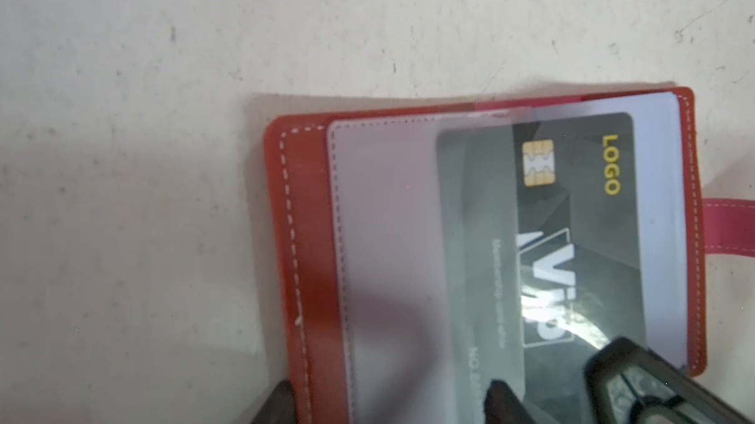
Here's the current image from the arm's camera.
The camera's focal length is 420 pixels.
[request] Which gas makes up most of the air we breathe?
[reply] Nitrogen
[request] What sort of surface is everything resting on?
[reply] It is a whitish surface with small dark specks and scuff marks.
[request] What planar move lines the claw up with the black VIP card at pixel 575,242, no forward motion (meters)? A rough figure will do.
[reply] right: 0.05, up: 0.02
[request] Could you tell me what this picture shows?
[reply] A red, stitched holder with a clear sleeve and a dark card partly tucked inside lies on a pale, speckled surface, with dark gripper parts at the bottom edge.
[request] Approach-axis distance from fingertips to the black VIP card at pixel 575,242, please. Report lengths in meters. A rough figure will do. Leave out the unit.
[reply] 0.04
